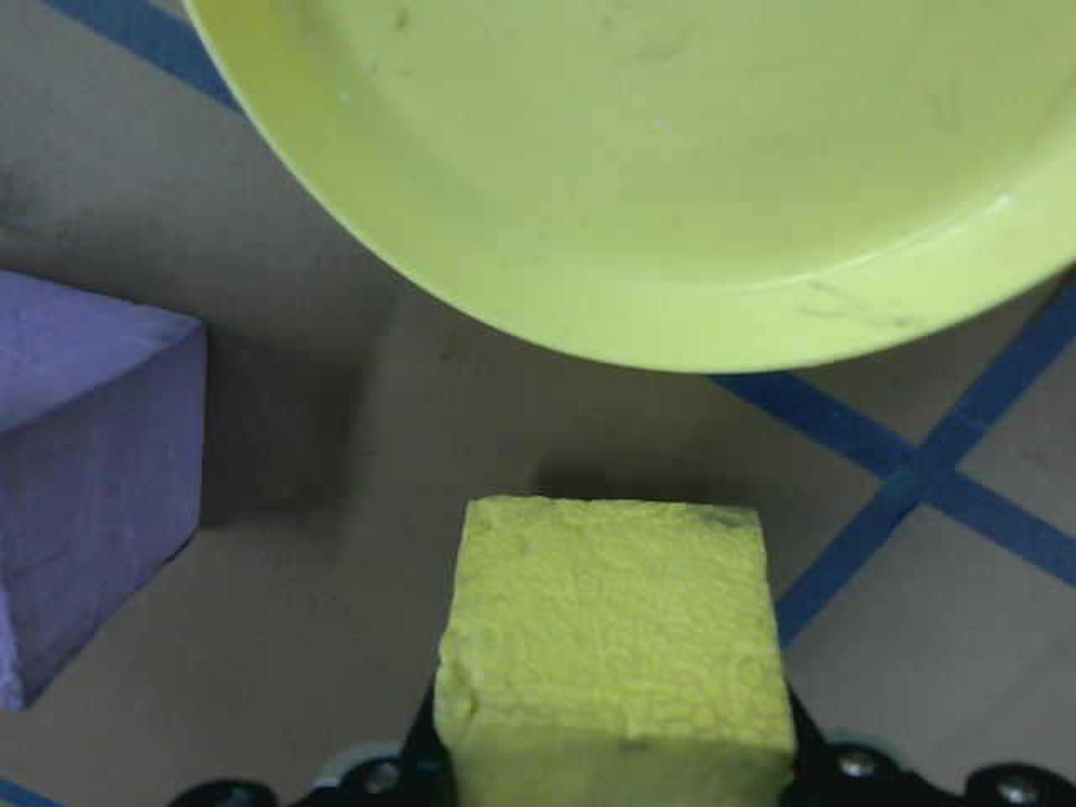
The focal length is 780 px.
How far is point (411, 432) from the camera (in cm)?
17.8
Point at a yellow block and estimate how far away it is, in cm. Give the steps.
Location: (616, 639)
Edge pixels: (439, 651), (779, 651)
Apparent size = 779 - 439 = 340 px
True size ~ 6.0 cm
Distance from the camera = focal length * true size / apparent size = 780 * 6.0 / 340 = 13.8 cm
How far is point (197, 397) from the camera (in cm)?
17.4
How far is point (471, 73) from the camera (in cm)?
14.2
